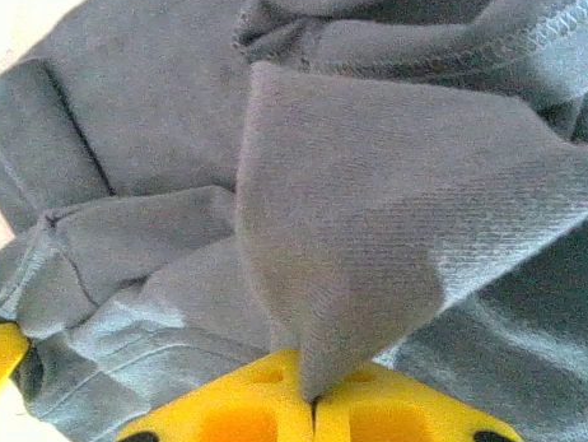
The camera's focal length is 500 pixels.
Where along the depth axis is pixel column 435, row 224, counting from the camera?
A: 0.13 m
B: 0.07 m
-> B
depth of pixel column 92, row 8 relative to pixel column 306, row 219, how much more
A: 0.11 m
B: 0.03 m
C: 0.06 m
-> A
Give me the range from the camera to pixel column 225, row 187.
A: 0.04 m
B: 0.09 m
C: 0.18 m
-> C
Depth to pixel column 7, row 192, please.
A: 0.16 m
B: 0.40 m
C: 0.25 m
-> C
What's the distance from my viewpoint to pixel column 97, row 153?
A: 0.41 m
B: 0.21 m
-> B
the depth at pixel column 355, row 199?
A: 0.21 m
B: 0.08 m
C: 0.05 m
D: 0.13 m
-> B
